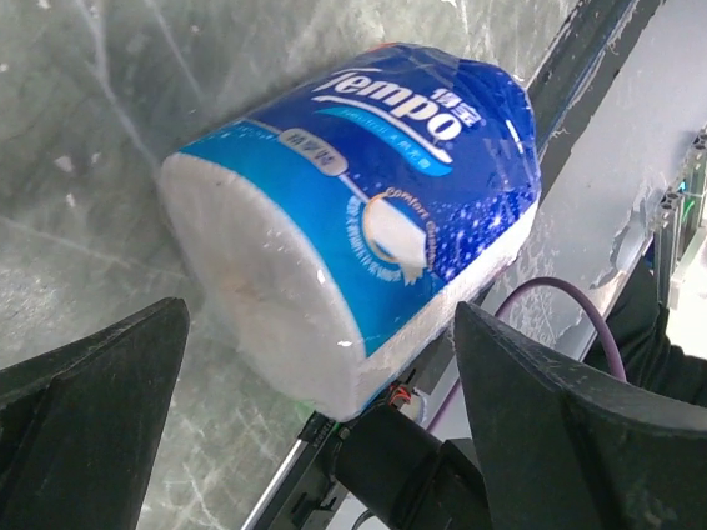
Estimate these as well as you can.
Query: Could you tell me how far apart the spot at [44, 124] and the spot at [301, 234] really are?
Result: 0.098 m
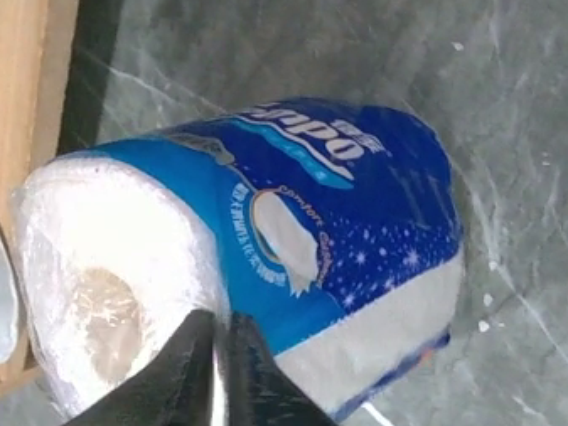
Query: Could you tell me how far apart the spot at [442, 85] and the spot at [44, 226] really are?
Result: 0.134 m
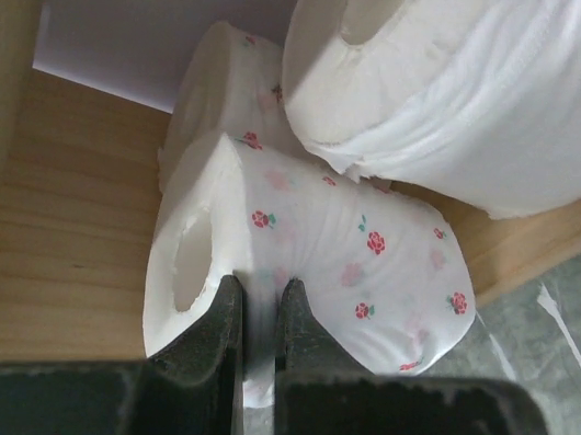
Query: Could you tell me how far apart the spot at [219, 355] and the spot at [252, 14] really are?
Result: 0.266 m
